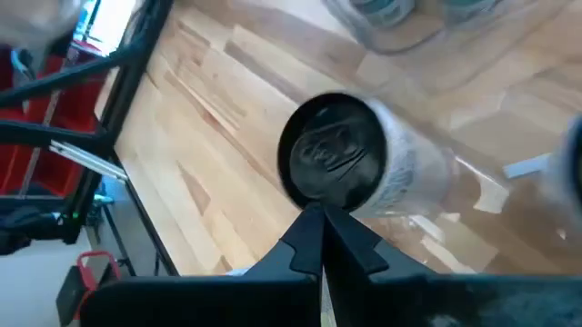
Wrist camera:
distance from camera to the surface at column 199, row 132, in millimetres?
461 millimetres
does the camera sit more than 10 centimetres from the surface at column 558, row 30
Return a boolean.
true
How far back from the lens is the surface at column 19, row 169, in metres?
2.063 metres
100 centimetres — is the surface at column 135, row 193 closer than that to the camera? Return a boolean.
true
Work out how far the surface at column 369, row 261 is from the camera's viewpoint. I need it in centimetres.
6.4 centimetres
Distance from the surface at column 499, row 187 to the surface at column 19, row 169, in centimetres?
280.2 centimetres
